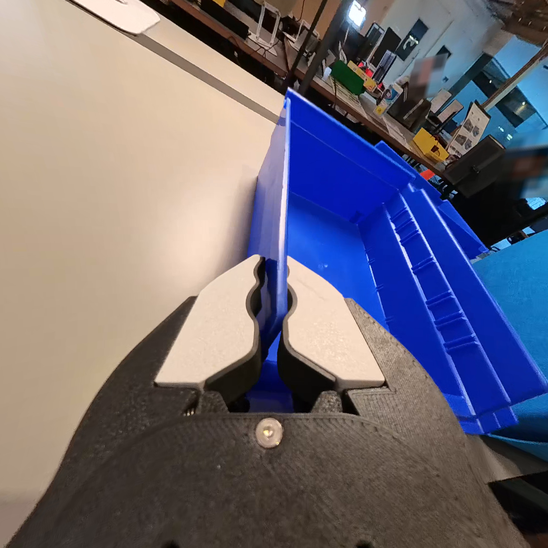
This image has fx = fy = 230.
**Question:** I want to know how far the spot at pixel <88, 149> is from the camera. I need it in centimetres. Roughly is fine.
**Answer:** about 21 cm

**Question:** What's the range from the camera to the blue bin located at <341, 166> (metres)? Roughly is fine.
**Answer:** about 0.31 m

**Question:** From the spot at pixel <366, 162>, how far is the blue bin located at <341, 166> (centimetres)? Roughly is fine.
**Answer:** about 3 cm

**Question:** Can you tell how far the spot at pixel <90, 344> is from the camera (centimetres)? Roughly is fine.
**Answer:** about 14 cm

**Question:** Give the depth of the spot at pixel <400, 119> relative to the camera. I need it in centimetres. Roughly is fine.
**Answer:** about 237 cm

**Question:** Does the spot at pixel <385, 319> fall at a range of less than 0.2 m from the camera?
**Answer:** no

